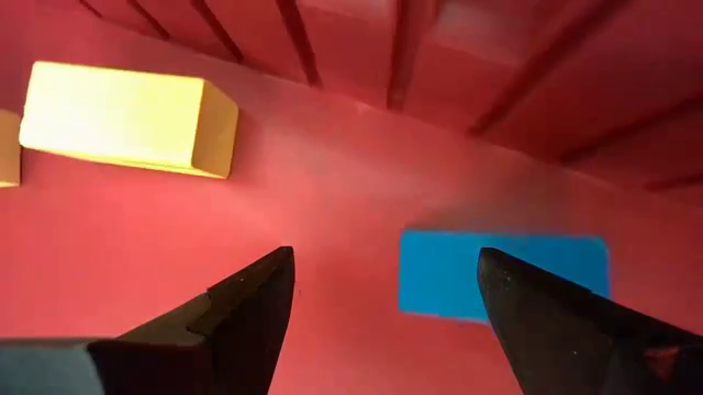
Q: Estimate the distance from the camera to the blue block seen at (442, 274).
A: Roughly 4.8 inches.
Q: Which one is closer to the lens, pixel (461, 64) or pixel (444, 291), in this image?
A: Pixel (461, 64).
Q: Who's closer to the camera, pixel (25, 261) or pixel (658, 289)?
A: Pixel (658, 289).
